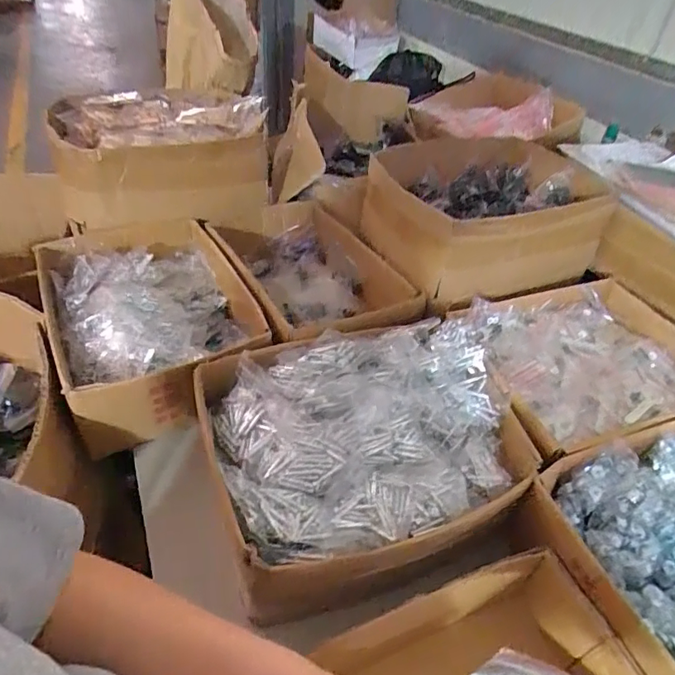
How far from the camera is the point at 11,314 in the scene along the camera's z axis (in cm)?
71.3

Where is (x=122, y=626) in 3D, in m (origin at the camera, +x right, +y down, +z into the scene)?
(-0.126, 0.169, 0.297)

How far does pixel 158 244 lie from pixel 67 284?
0.560 ft

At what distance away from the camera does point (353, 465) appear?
51.0cm

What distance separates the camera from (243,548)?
42.8cm

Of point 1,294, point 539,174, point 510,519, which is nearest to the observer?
point 510,519

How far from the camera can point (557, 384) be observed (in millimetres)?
645

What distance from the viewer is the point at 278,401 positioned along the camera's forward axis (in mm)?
555

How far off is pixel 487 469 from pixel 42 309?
603mm

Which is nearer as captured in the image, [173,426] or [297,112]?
[173,426]

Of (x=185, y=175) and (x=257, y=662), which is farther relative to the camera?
(x=185, y=175)

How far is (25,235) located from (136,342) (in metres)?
0.601

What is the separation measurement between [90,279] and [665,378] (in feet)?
2.578

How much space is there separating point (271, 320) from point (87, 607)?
39.2cm

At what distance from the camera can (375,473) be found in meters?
0.511

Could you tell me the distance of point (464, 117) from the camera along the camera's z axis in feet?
3.986

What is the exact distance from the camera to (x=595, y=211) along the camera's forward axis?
749 millimetres

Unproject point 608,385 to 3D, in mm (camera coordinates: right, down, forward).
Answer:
(352, 62, 658)

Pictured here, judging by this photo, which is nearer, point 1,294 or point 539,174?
point 1,294

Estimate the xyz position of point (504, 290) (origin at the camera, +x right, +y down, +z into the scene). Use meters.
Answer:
(0.251, -0.070, 0.762)

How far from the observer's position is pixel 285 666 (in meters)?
0.274

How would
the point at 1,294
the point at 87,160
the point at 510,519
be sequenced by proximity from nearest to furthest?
1. the point at 510,519
2. the point at 1,294
3. the point at 87,160

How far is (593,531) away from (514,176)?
61.6 centimetres
